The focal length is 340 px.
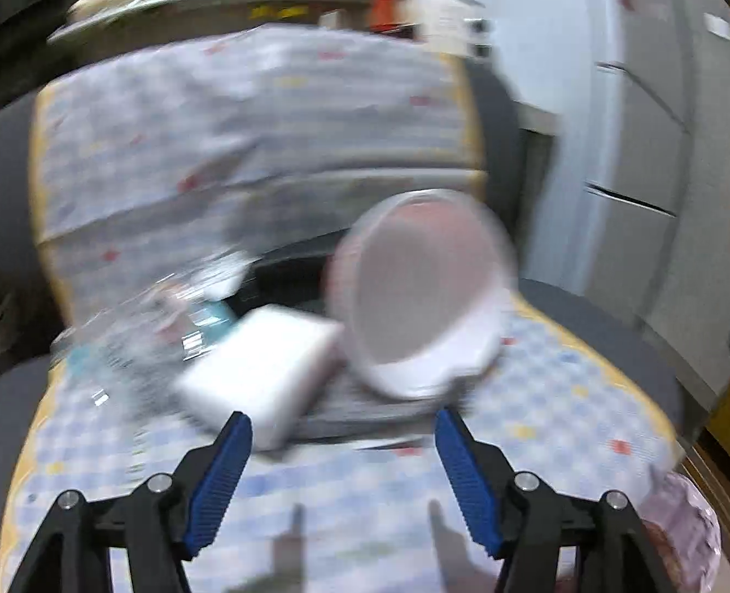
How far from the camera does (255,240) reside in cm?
37.1

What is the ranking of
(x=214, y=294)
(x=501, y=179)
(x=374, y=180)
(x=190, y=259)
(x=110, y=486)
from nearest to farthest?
(x=110, y=486) → (x=214, y=294) → (x=190, y=259) → (x=374, y=180) → (x=501, y=179)

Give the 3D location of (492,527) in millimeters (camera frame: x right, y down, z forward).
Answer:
(30, 50, 58)

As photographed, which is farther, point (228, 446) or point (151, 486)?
point (228, 446)

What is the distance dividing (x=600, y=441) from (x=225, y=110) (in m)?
0.48

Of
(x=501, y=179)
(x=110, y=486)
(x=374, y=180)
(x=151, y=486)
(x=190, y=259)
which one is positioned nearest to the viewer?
(x=151, y=486)

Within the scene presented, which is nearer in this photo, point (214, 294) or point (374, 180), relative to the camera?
point (214, 294)

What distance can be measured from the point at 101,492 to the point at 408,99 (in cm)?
51.4

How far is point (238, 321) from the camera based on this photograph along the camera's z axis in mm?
258

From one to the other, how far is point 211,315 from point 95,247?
21.7cm

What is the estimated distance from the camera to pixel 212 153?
316 millimetres

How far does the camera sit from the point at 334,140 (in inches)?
14.02

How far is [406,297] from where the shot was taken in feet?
0.91

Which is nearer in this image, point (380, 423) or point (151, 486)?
point (151, 486)

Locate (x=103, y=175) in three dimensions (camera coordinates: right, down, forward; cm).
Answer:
(-29.0, -14.9, 28.0)

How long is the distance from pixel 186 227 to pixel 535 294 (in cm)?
46.0

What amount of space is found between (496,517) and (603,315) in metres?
0.45

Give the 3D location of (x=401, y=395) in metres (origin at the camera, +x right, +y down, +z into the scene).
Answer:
(0.027, 0.070, 0.231)

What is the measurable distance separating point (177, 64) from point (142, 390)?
365 millimetres

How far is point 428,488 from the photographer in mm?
180

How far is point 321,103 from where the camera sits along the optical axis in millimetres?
340

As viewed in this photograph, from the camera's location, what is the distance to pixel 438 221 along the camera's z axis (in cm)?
24.5

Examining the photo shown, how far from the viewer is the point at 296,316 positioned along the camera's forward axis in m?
0.25
